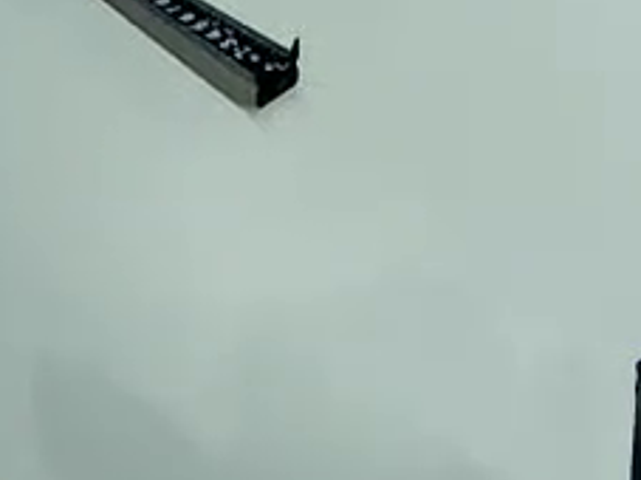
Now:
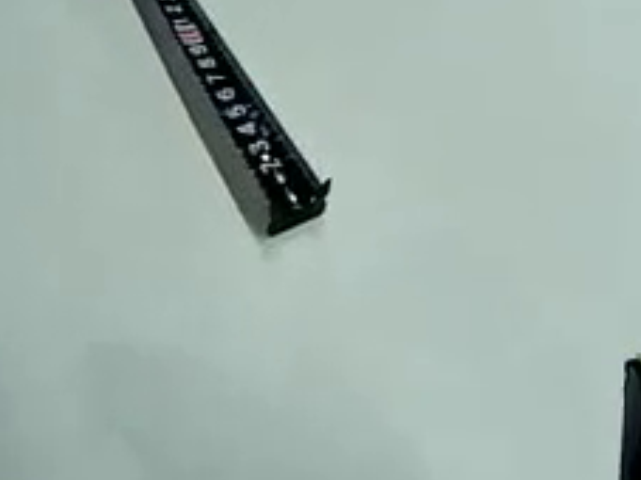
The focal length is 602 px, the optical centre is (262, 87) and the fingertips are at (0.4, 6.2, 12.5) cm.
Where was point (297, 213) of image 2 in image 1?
[277, 82]
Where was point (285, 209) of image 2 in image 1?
[267, 81]
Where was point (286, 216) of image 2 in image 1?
[269, 87]
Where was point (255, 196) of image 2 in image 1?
[238, 81]
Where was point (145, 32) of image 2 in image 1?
out of view
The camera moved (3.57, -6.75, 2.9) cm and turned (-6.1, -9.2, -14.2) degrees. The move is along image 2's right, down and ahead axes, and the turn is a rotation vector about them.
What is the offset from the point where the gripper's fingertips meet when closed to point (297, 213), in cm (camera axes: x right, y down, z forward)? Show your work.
Match in image 1: (277, 82)
Lens distortion: small
With the camera's turn undone = (277, 82) rotated by (6.1, 9.2, 14.2) degrees = (383, 34)
Shift in y = 34 − 213 = -179 px
Pixels from centre = 34 − 87 = -53 px
Depth = (focal length × move down − pixels from centre × move ahead) ÷ shift = (602 × (-6.75) − (-53) × 2.9) ÷ (-179) = (-4063.5 − (-153.7)) ÷ (-179) = -3909.8 ÷ (-179) = 21.8 cm
Right of the camera = (x − centre x) × depth ÷ focal length = (297 − 262) × 21.8 ÷ 602 = 1.3 cm
Down from the camera = (y − centre y) × depth ÷ focal length = (213 − 87) × 21.8 ÷ 602 = 4.6 cm
Offset = (right, down, depth) − fingertips = (1.3, 4.6, 21.8) − (0.4, 6.2, 12.5) = (0.9, -1.6, 9.3) cm
Between the fingers? no
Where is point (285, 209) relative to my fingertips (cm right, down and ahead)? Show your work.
Match in image 1: (267, 81)
Lens distortion: small
With the camera's turn undone = (267, 81) rotated by (6.1, 9.2, 14.2) degrees = (373, 30)
Shift in y = 30 − 209 = -179 px
Pixels from centre = 30 − 87 = -57 px
Depth = (focal length × move down − pixels from centre × move ahead) ÷ shift = (602 × (-6.75) − (-57) × 2.9) ÷ (-179) = (-4063.5 − (-165.3)) ÷ (-179) = -3898.2 ÷ (-179) = 21.8 cm
Right of the camera = (x − centre x) × depth ÷ focal length = (285 − 262) × 21.8 ÷ 602 = 0.8 cm
Down from the camera = (y − centre y) × depth ÷ focal length = (209 − 87) × 21.8 ÷ 602 = 4.4 cm
Offset = (right, down, depth) − fingertips = (0.8, 4.4, 21.8) − (0.4, 6.2, 12.5) = (0.4, -1.8, 9.3) cm
Between the fingers? no
